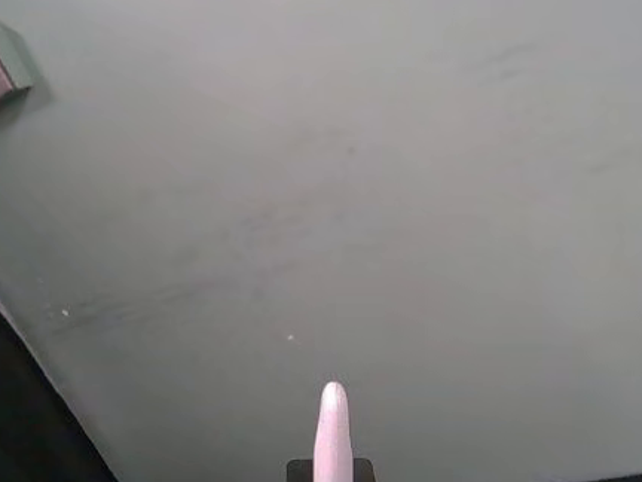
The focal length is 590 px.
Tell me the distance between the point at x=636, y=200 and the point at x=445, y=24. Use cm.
28 cm.
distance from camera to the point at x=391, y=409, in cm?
81 cm.
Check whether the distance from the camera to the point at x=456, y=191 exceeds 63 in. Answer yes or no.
No.
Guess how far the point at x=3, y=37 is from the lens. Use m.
0.70 m.
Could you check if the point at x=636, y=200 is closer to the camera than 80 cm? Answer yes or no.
Yes.
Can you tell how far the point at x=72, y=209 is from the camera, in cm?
79 cm.
